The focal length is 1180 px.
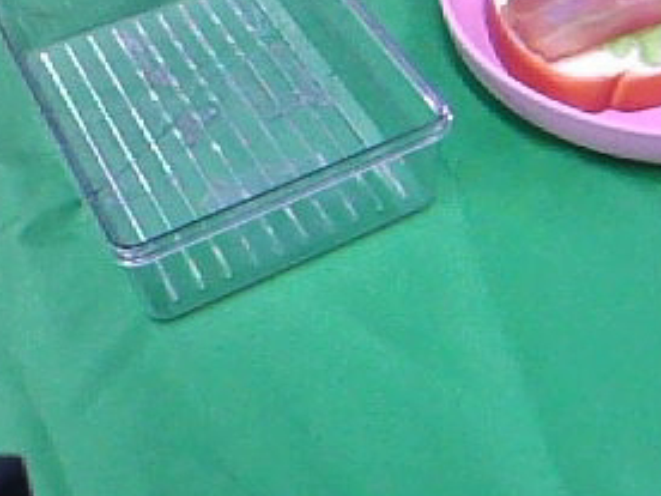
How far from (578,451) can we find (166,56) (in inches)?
10.32

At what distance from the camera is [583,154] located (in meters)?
0.48

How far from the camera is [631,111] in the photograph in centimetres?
48.5

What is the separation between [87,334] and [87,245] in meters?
0.04

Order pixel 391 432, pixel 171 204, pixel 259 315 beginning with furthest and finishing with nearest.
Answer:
pixel 171 204, pixel 259 315, pixel 391 432

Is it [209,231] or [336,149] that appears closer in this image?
[209,231]

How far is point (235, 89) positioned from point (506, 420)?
0.655 ft

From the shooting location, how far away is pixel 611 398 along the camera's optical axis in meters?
0.41

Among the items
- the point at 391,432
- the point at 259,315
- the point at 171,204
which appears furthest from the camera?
the point at 171,204

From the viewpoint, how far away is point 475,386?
414mm

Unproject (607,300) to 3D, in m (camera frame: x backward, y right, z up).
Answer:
(-0.433, 0.103, -0.020)

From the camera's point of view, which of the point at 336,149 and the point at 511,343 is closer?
the point at 511,343

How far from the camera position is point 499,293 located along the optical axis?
1.442 ft

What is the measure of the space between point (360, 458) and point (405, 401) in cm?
2.7

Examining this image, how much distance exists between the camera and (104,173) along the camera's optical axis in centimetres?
49.3

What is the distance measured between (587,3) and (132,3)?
21.0 centimetres

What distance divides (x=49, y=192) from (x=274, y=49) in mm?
120

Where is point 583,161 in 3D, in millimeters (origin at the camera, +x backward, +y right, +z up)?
(-478, 103, 35)

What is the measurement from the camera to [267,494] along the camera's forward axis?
1.296 feet

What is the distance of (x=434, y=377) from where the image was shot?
0.42 metres

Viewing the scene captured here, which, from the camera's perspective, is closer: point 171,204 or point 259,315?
point 259,315

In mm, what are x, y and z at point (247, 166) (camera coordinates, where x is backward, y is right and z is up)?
(-488, -34, 34)

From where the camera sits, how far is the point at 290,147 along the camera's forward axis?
49.3 centimetres
